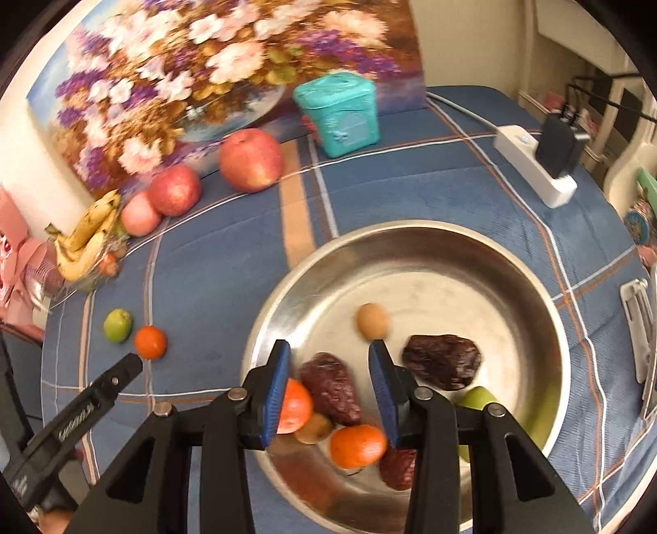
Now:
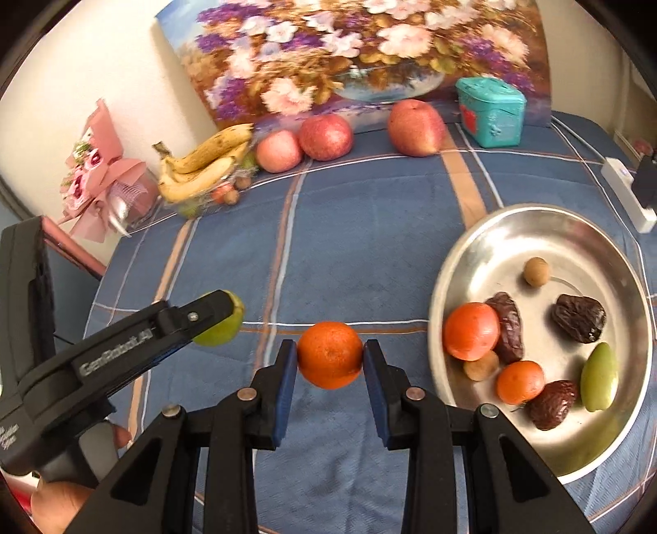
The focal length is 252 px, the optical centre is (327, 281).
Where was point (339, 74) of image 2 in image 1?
[178, 119]
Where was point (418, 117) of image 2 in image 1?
[241, 152]
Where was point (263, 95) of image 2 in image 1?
[120, 159]
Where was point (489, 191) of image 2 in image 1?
[322, 219]
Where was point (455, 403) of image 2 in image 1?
[277, 474]
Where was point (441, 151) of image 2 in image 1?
[281, 178]
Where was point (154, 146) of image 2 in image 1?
[46, 229]
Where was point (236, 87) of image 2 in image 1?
[97, 156]
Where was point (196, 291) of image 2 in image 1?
[102, 366]
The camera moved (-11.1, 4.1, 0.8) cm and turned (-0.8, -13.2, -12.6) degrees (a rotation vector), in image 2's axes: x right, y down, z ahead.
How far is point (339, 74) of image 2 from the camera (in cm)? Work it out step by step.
In image 1: (178, 119)
Lens distortion: too large to triangulate
Depth by eye: about 27.9 cm
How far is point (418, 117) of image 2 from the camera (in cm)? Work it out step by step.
In image 1: (241, 152)
Lens distortion: too large to triangulate
Depth by eye: about 23.9 cm
